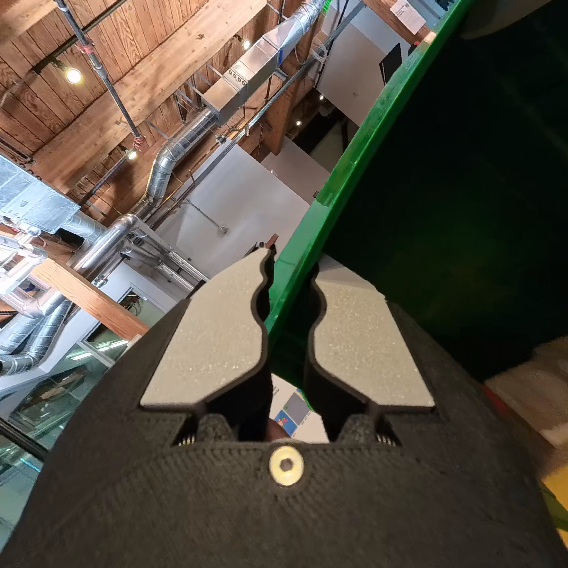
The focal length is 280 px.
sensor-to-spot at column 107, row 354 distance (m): 4.0
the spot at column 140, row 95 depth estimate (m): 2.8
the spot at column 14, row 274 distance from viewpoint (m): 2.2
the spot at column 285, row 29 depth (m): 3.4
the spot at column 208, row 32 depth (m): 3.0
